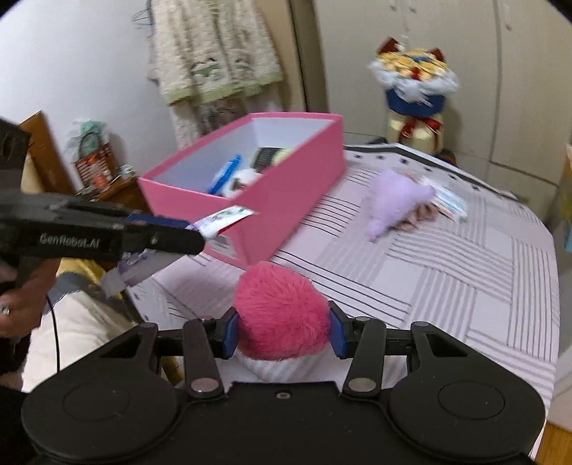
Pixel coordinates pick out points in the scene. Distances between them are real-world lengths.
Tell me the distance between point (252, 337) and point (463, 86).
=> 1.048 meters.
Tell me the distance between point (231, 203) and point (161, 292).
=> 0.168 meters.
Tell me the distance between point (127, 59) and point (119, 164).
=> 0.653 meters.
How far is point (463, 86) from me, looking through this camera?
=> 0.656 meters.
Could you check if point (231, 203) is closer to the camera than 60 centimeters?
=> Yes.
